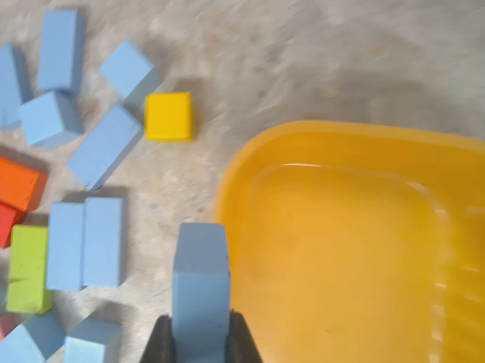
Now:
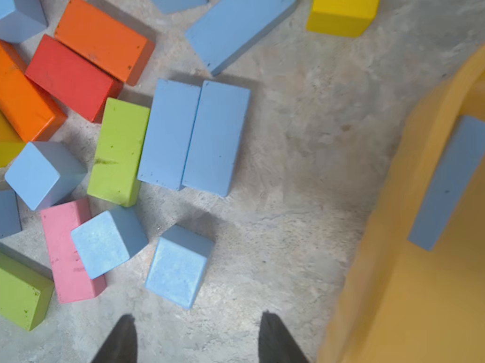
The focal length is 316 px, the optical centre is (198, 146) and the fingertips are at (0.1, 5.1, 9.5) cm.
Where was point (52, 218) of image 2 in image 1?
out of view
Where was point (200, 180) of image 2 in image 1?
[95, 278]
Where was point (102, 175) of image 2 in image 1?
[17, 292]
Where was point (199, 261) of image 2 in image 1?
[99, 349]
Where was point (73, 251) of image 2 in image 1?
out of view
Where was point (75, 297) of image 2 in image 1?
out of view
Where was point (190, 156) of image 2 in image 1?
[85, 260]
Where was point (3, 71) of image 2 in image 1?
out of view
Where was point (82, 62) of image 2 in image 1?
out of view
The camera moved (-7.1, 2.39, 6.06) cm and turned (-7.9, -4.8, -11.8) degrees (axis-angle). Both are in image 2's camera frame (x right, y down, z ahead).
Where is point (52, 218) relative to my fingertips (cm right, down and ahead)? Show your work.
In image 1: out of view, so can't triangulate
Estimated depth ≈ 21.3 cm
Right of the camera ≈ -9.8 cm
Down from the camera ≈ 4.5 cm
Offset = (right, down, depth) - fingertips = (-9.8, 4.5, 21.3) - (0.1, 5.1, 9.5) = (-9.9, -0.6, 11.8) cm
Would the fingertips close on that exact spot? no
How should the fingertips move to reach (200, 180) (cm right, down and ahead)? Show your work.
In image 1: (95, 278)
Lens distortion: small
With the camera's turn undone = (95, 278) rotated by (7.9, 4.8, 11.8) degrees = (108, 208)
Parallax in x = 108 - 200 = -92 px
Pixels from centre = 108 - 198 = -90 px
Depth = (focal length · move right - pixels from centre · move ahead) / parallax = (316 · (-7.1) - (-90) · 6.06) / (-92) = (-2243.6 - (-545.4)) / (-92) = -1698.2 / (-92) = 18.5 cm
Right of the camera = (x - centre x) · depth / focal length = (200 - 198) · 18.5 / 316 = 0.1 cm
Down from the camera = (y - centre y) · depth / focal length = (180 - 146) · 18.5 / 316 = 2.0 cm
Offset = (right, down, depth) - fingertips = (0.1, 2.0, 18.5) - (0.1, 5.1, 9.5) = (0.0, -3.1, 9.0) cm
Would the fingertips close on that exact spot? no
